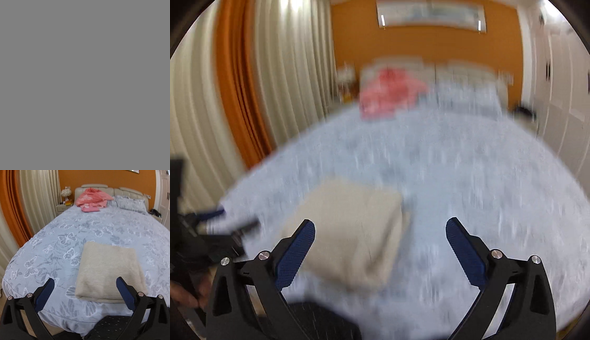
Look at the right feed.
### How far away from the viewer does the point at <449, 290> sit? (Unit: meters)
0.225

### Kindly provide the distance between the garment at <351, 230> and the point at <407, 147>. (Unit: meters)
0.485

### Which of these is closer to the viewer: the point at <486, 231> or the point at <433, 108>?
point at <486, 231>

### How far from the point at <433, 108> is the point at <404, 292>? (Unit: meters)
1.414

### Please tell me the depth of the garment at <351, 230> as seen from the camera. (Unit: meters)
0.287

### Of the point at <404, 292> and the point at <495, 135>, which lies nearer to the camera?
point at <404, 292>

